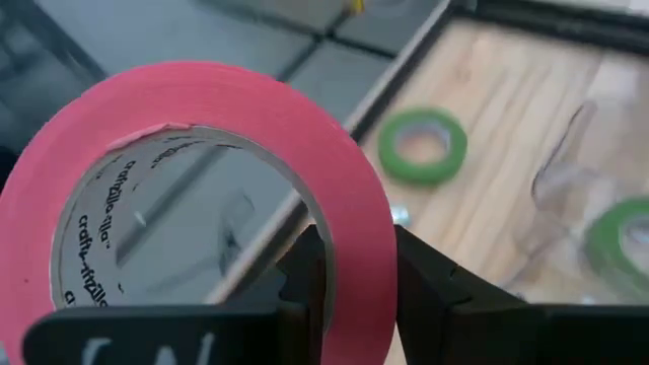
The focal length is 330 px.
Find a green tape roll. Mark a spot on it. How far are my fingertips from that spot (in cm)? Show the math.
Where the fingertips would meet: pixel (357, 243), depth: about 11.0 cm
Green tape roll: pixel (431, 172), depth: about 43.1 cm
Ahead = object depth - fingertip depth = 43.1 - 11.0 = 32.1 cm
Right of the fingertips: about 12.7 cm
Down from the fingertips: about -3.6 cm
Total distance = sqrt(ahead^2 + right^2 + down^2) = sqrt(32.1^2 + 12.7^2 + (-3.6)^2) = 34.7 cm
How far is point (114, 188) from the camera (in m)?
0.110
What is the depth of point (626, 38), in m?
0.492
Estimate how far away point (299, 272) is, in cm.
7.2
